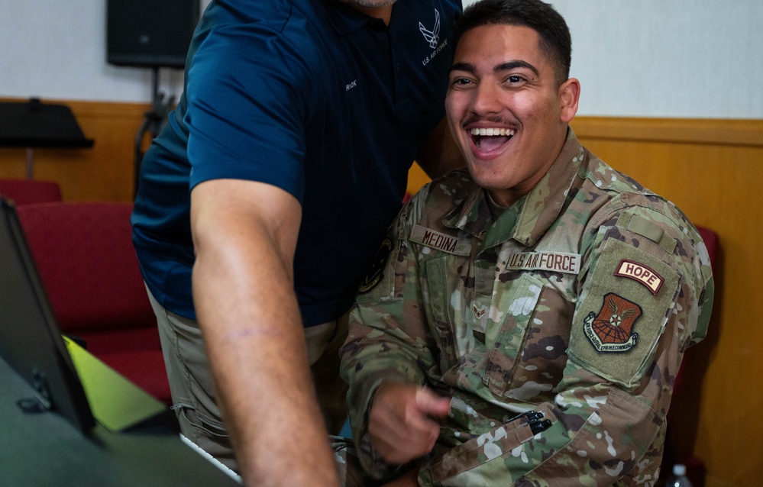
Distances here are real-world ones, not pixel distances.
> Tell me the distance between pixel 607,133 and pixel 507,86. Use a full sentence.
In the real scene, pixel 607,133 and pixel 507,86 are separated by 1.00 m, point to point.
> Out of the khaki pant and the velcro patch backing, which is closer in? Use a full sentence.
Depth-wise, of the khaki pant and the velcro patch backing, the nearer is the velcro patch backing.
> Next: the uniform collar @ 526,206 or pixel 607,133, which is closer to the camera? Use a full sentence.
Of the uniform collar @ 526,206 and pixel 607,133, nearest the camera position is the uniform collar @ 526,206.
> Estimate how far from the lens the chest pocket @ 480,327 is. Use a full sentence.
The chest pocket @ 480,327 has a depth from the camera of 1.79 m.
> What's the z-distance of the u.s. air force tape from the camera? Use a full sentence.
The u.s. air force tape appears at a camera distance of 1.73 m.
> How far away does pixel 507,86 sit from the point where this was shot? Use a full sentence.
From where the picture was taken, pixel 507,86 is about 1.80 m away.
